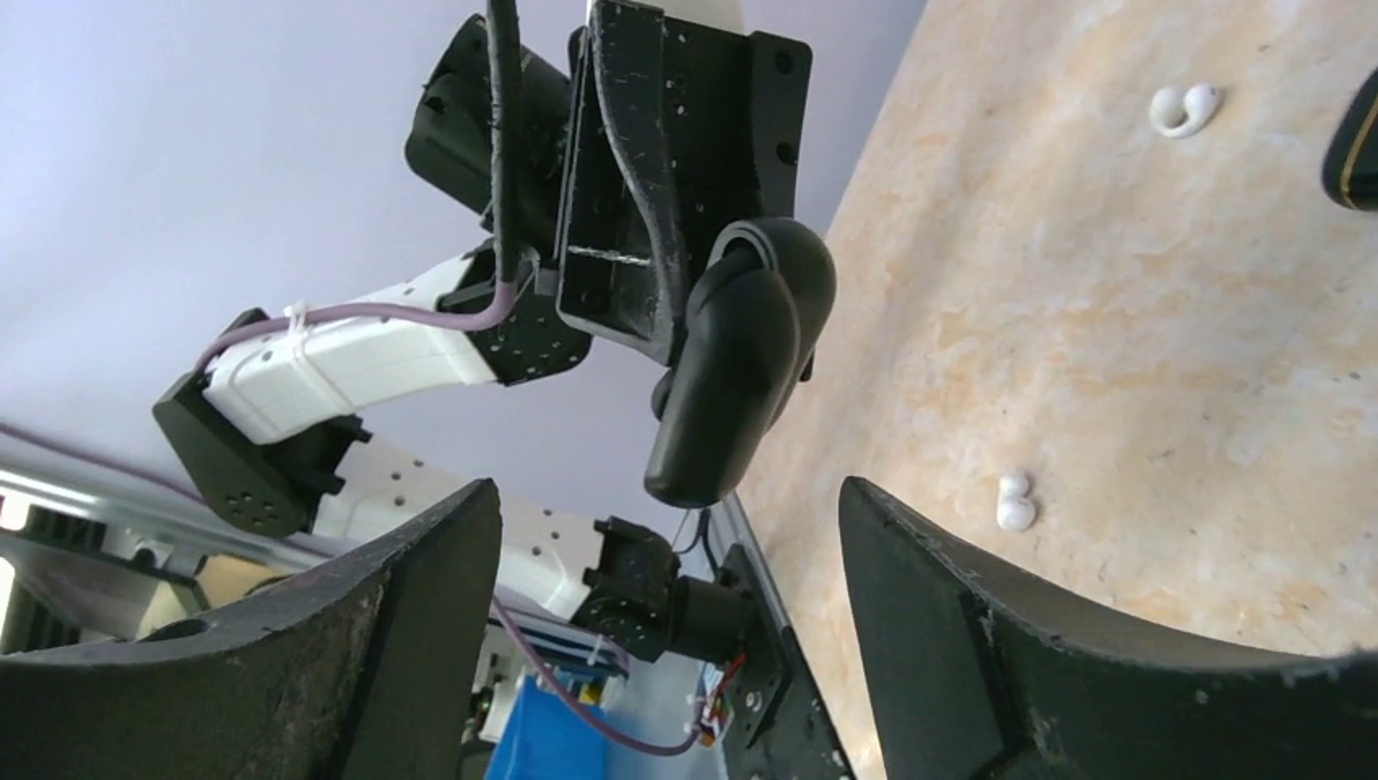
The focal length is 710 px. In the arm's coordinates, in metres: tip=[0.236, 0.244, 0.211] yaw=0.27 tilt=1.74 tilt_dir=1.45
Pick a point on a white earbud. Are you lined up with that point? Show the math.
White earbud: at (1178, 112)
Where the gripper would land if lowered vertically: (671, 491)
Gap right in the image ≈ 0.150 m
Gap up in the image ≈ 0.209 m
Image right, in the arm's axes = (cos(yaw), sin(yaw)) = (cos(0.27), sin(0.27)) = (0.964, 0.267)
Image up, in the arm's axes = (-sin(yaw), cos(yaw)) = (-0.267, 0.964)
Move = gap right × image right + gap up × image up = 0.150 × (0.964, 0.267) + 0.209 × (-0.267, 0.964) = (0.089, 0.242) m
New position = tip + move = (0.236, 0.244) + (0.089, 0.242) = (0.325, 0.486) m
Length of the move = √(0.089² + 0.242²) = 0.258 m
Lined up (within 0.02 m)? 0.258 ≥ 0.02, so no
